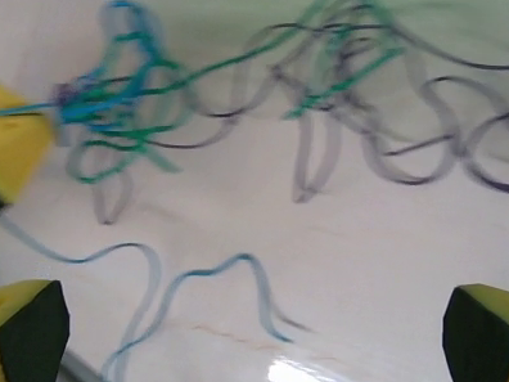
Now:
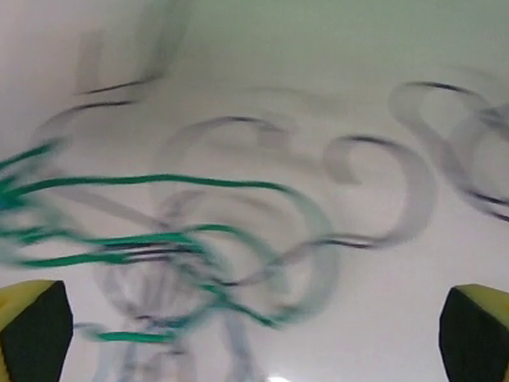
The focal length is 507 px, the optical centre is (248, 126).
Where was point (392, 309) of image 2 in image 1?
[401, 264]
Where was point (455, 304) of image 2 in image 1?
on the gripper
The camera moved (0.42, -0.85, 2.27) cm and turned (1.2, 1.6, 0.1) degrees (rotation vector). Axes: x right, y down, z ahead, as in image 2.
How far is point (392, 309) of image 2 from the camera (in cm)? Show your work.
In image 1: (401, 264)
Lens distortion: small
Corrected for the turn = (401, 264) rotated by (-1.2, -1.6, -0.1) degrees = (387, 274)
Disparity in y = 274 - 309 = -35 px
Pixels from centre = 274 - 126 = 148 px
Depth = (focal length * move down - pixels from centre * move ahead) / disparity = (507 * (-0.85) - 148 * 2.27) / (-35) = (-430.95 - 335.96) / (-35) = -766.91 / (-35) = 21.9 cm
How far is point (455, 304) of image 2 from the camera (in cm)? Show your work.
In image 1: it moves with the camera, so can't triangulate
Estimated depth: about 8.8 cm
